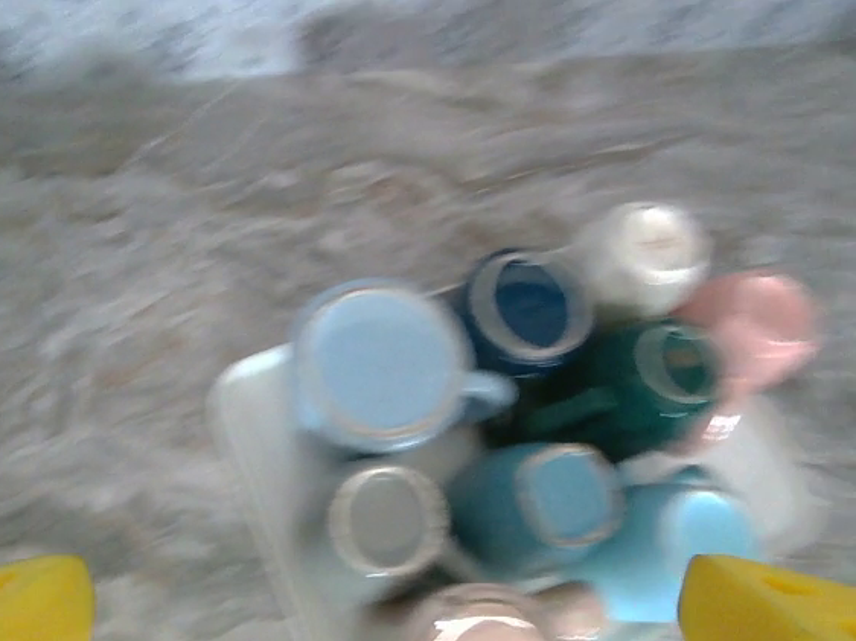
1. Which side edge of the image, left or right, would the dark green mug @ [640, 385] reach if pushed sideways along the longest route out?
left
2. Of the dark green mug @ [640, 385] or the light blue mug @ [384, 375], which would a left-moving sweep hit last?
the light blue mug
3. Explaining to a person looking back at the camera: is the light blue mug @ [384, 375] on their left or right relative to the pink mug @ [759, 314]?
right
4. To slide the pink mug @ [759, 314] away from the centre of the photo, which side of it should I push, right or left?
left
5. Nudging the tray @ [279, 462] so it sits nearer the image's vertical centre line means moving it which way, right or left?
right
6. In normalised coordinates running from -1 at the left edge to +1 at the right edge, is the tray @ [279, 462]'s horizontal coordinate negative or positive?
negative
